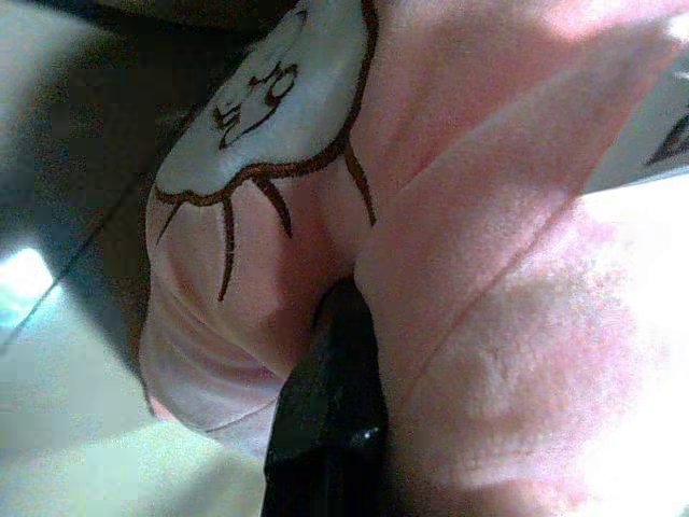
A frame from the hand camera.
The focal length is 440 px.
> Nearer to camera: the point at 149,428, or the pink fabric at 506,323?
It looks like the pink fabric at 506,323 is nearer.
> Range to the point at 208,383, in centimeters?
Around 15.2 centimeters.
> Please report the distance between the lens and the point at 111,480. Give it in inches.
It's 11.9 inches away.
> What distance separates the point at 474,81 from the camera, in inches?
It's roughly 2.7 inches from the lens.
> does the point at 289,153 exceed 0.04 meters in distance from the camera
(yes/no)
Yes
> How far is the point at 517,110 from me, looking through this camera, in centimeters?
The camera is 6.1 centimeters from the point at 517,110.
